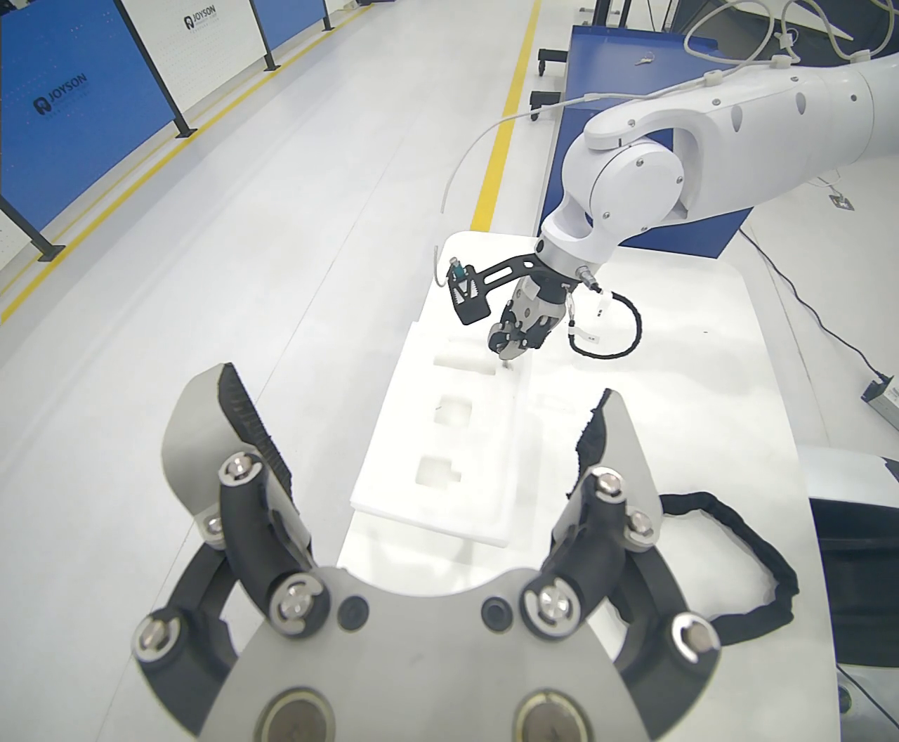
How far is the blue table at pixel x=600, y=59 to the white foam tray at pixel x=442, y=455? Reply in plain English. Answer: About 998 millimetres, straight-line.
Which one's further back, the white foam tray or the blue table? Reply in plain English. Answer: That would be the blue table.
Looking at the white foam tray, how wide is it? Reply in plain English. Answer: It's about 196 millimetres across.
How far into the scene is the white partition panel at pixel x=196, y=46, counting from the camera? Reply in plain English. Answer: Somewhere near 2430 millimetres.
